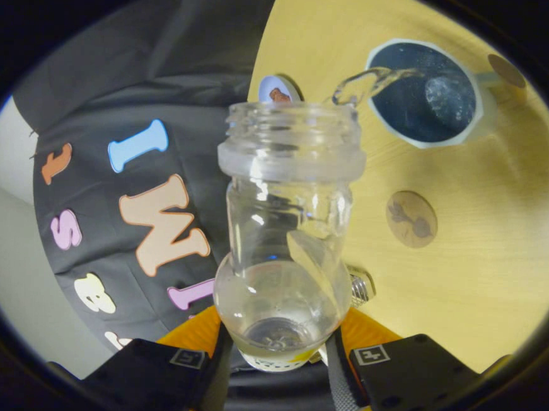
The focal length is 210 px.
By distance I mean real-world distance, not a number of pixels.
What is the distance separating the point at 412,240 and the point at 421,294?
0.12m

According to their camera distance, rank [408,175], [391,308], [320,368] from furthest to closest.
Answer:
[320,368]
[391,308]
[408,175]

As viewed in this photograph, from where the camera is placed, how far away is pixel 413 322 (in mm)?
262

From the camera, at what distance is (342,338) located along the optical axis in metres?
0.07

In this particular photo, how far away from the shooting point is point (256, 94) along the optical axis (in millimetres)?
544

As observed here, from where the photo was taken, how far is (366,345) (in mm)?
67

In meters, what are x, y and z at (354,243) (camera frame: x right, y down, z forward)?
(0.166, 0.088, 0.398)

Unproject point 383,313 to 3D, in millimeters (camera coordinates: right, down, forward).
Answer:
(246, 274, 356)

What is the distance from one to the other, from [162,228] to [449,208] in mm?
833

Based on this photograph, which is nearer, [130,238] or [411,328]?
[411,328]

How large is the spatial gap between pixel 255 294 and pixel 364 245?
0.35 metres

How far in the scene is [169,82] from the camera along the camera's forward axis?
0.72m

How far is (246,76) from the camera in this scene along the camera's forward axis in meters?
0.78

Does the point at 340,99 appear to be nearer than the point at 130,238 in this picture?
Yes

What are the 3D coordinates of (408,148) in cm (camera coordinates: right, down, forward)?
(16.4, -8.5, 20.8)

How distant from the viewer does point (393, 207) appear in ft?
0.89

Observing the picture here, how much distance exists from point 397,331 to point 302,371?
61.0 centimetres

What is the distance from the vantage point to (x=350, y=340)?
0.239ft

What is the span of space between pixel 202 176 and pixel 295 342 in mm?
760

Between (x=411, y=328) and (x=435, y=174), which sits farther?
(x=411, y=328)

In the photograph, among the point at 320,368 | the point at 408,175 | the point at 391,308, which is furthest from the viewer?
the point at 320,368

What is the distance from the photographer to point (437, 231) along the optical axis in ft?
0.67

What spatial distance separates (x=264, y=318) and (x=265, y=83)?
1.732 ft
